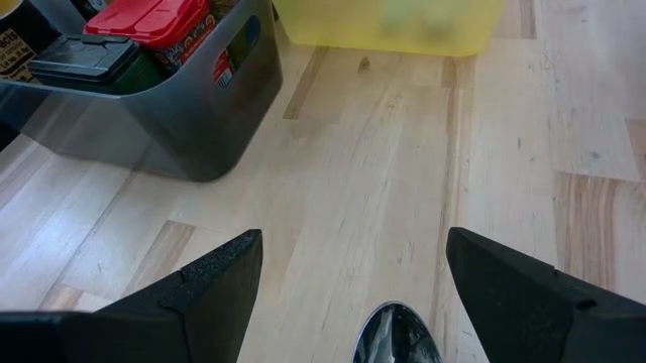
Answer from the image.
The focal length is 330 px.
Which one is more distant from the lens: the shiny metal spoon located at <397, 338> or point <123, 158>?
Point <123, 158>.
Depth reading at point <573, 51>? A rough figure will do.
About 24 centimeters.
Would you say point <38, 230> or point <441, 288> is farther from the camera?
Point <38, 230>.
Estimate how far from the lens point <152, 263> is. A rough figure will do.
About 19 centimeters.
